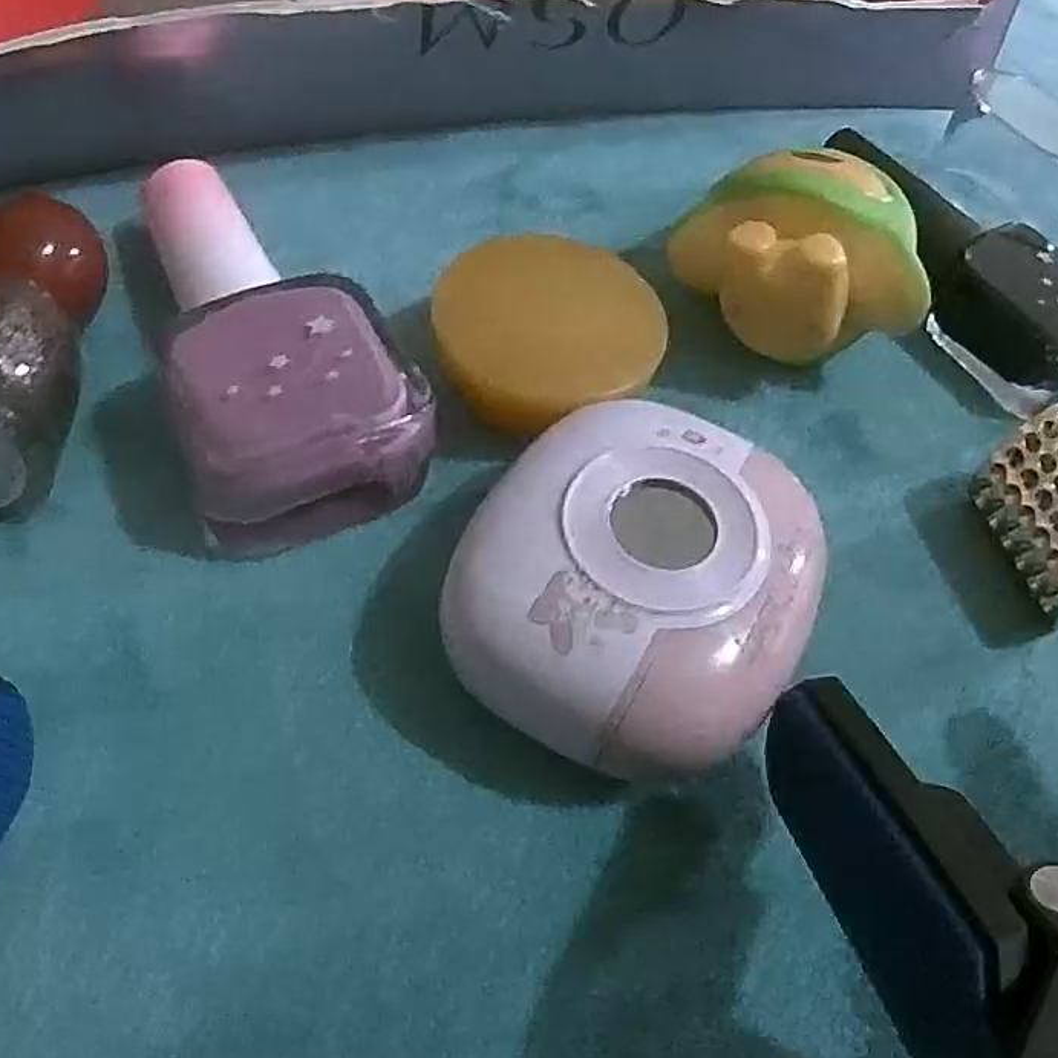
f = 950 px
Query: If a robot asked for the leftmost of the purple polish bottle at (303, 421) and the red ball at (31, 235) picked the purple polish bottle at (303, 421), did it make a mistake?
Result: yes
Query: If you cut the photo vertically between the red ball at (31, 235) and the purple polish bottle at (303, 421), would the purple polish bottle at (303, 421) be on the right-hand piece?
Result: yes
